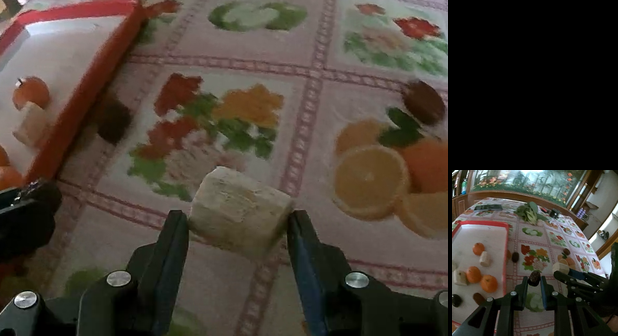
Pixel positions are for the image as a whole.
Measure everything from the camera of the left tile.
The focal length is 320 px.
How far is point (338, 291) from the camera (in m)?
0.074
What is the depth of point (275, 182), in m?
0.170
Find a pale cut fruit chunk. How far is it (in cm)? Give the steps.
Pixel: (240, 217)
Edges: (195, 195), (280, 234)
Size in the image = √((280 − 195)² + (234 − 195)²) = 94 px
Real size ≈ 3.4 cm
Depth = focal length × real size / size in the image = 320 × 3.4 / 94 = 11.6 cm
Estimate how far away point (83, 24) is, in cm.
30.0
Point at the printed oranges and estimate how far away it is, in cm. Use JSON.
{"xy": [437, 171], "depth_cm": 15.4}
